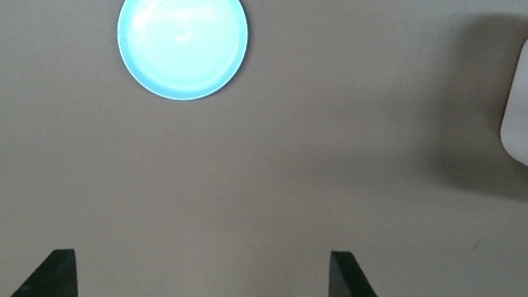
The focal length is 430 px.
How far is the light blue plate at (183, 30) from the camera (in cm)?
61.5
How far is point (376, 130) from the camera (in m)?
0.628
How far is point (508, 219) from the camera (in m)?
0.636
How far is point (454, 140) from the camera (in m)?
0.623
